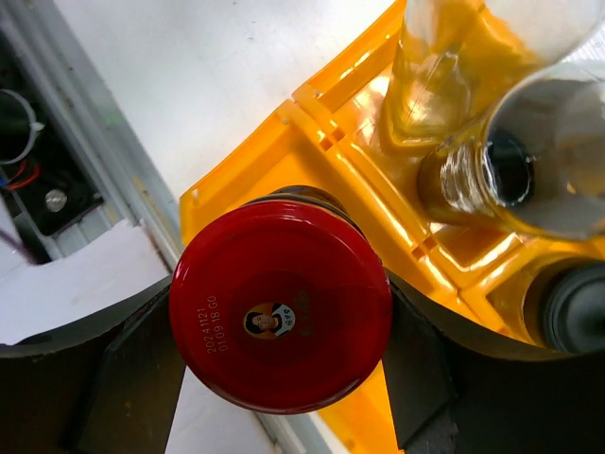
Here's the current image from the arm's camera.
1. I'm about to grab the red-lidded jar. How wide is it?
6.3 centimetres
